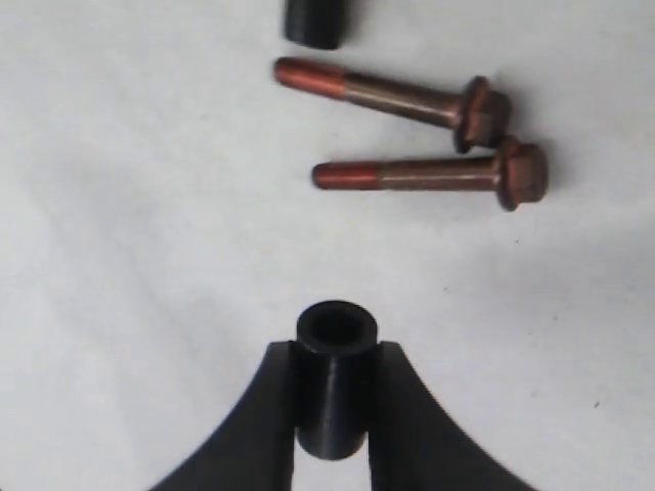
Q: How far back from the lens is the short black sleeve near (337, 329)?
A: Approximately 11.0 cm.
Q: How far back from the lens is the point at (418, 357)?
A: Approximately 18.7 cm.
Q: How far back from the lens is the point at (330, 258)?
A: Approximately 19.1 cm.
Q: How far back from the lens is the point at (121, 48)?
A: Approximately 20.5 cm.
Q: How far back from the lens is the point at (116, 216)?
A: Approximately 24.9 cm.
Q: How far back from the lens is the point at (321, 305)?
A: Approximately 11.0 cm.
